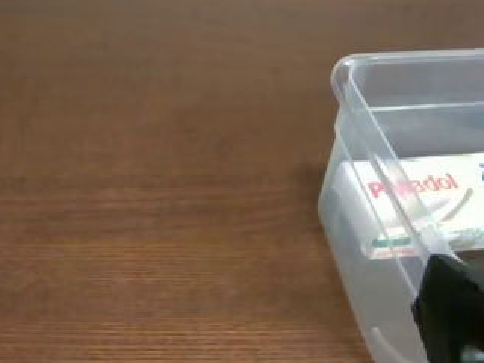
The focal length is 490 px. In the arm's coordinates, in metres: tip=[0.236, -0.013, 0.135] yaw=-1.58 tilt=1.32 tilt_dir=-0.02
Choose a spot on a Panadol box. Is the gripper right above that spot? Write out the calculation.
Panadol box: pixel (457, 200)
Spot straight below the gripper: below the image
Gap right in the image: about 0.147 m
Gap up in the image: about 0.113 m
Image right, in the arm's axes = (cos(yaw), sin(yaw)) = (cos(-1.58), sin(-1.58)) = (-0.009, -1.000)
Image up, in the arm's axes = (-sin(yaw), cos(yaw)) = (1.000, -0.009)
Move = gap right * image right + gap up * image up = 0.147 * (-0.009, -1.000) + 0.113 * (1.000, -0.009) = (0.112, -0.148) m
New position = tip + move = (0.236, -0.013) + (0.112, -0.148) = (0.348, -0.161) m
Length of the move = sqrt(0.112^2 + (-0.148)^2) = 0.186 m
Lined up (within 0.02 m)? 0.186 >= 0.02, so no
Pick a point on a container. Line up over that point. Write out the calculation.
Container: pixel (365, 77)
Spot straight below the gripper: below the image
Gap right in the image: about 0.091 m
Gap up in the image: about 0.143 m
Image right, in the arm's axes = (cos(yaw), sin(yaw)) = (cos(-1.58), sin(-1.58)) = (-0.009, -1.000)
Image up, in the arm's axes = (-sin(yaw), cos(yaw)) = (1.000, -0.009)
Move = gap right * image right + gap up * image up = 0.091 * (-0.009, -1.000) + 0.143 * (1.000, -0.009) = (0.142, -0.092) m
New position = tip + move = (0.236, -0.013) + (0.142, -0.092) = (0.378, -0.105) m
Length of the move = sqrt(0.142^2 + (-0.092)^2) = 0.169 m
Lined up to begin with (within 0.02 m)? 0.169 >= 0.02, so no
